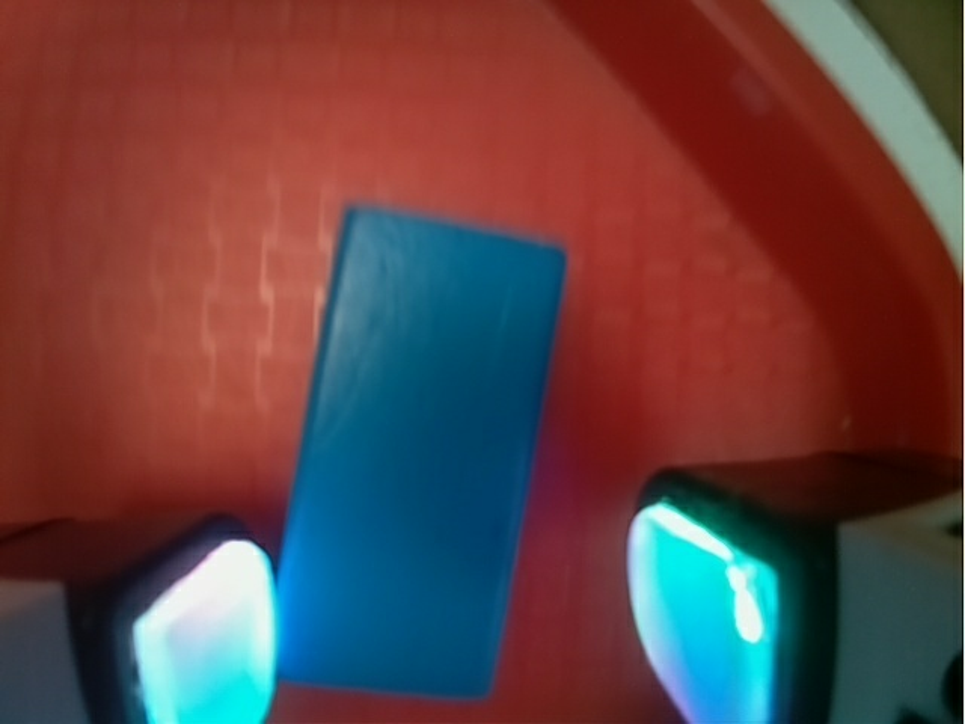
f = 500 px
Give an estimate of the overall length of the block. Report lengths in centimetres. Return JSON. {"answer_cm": 7.9}
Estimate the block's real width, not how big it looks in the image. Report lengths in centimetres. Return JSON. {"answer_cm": 3.8}
